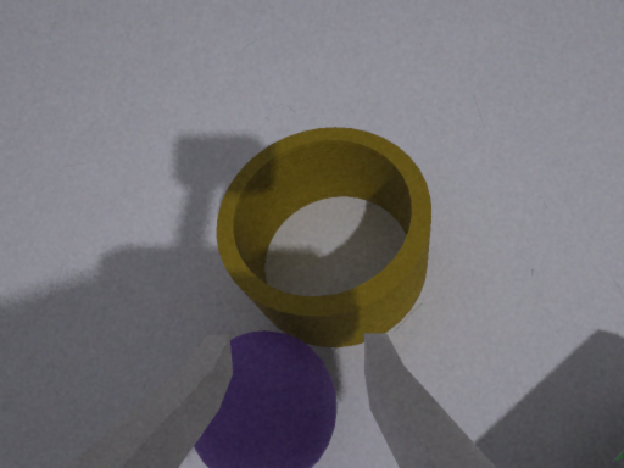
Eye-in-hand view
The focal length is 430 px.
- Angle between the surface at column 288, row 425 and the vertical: 52 deg
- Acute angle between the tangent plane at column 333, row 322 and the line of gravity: 0 deg
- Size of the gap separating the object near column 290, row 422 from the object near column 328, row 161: 0.4cm
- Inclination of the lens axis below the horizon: 59 deg
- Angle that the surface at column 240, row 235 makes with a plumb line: 0 deg
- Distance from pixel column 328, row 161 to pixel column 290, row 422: 12.2cm
